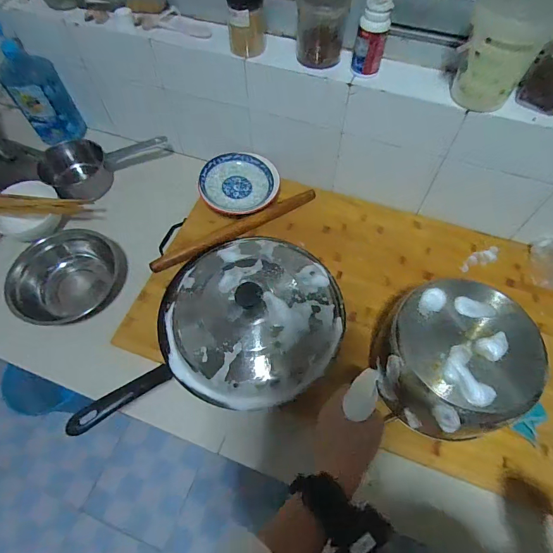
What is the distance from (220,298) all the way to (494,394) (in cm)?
40.7

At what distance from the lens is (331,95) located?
0.666 metres

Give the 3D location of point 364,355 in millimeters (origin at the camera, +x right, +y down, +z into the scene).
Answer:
(160, 143, 663)

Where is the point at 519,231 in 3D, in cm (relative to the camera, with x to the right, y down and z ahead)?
(51.0, -9.5, 76.2)

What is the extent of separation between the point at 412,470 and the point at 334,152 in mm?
606

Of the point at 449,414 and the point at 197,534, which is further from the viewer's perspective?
the point at 197,534

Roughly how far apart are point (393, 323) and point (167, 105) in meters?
0.716

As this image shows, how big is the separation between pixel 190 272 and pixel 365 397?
0.372m

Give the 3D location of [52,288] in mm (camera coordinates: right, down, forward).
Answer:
(-454, 24, 746)

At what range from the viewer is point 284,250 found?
25.38 inches

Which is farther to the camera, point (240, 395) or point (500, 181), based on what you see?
point (500, 181)

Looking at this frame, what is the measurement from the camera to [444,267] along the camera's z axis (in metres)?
0.770

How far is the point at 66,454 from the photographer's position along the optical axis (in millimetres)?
1237

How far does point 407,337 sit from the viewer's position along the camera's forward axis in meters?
0.538

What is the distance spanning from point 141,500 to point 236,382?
3.107 feet

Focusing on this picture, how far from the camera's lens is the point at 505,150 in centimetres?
64.2

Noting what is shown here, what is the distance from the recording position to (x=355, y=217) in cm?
80.0

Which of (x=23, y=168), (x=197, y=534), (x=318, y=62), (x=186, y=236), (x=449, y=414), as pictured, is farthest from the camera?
(x=197, y=534)

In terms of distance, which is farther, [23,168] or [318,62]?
[23,168]

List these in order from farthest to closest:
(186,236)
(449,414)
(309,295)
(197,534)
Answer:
(197,534)
(186,236)
(309,295)
(449,414)

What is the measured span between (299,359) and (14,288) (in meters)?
0.562

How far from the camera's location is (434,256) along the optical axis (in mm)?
776

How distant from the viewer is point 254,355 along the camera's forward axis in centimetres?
54.7
